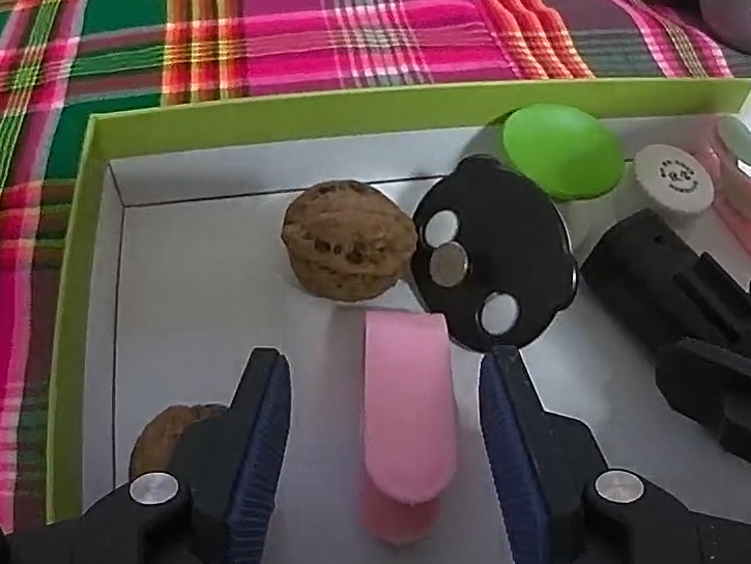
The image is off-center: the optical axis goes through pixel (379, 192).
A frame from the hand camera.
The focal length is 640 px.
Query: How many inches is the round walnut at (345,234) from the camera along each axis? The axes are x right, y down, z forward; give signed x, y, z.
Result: [-0.3, 0.3, 5.7]
